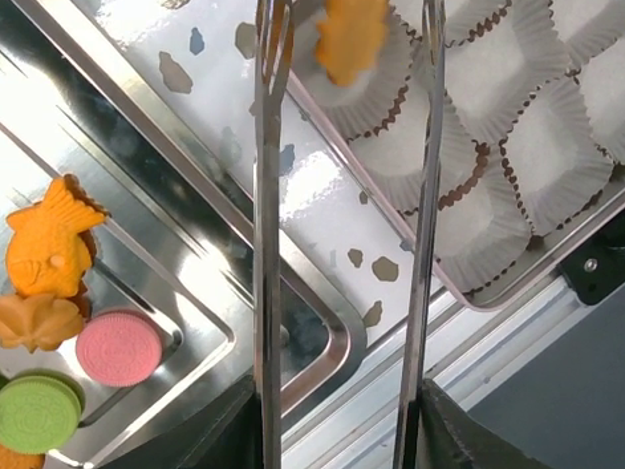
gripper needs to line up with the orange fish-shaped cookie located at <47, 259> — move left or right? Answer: left
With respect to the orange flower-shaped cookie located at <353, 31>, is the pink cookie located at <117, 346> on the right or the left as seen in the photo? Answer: left
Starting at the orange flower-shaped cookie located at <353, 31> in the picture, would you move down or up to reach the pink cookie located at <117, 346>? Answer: down
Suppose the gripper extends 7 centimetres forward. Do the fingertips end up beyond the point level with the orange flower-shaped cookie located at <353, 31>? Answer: no
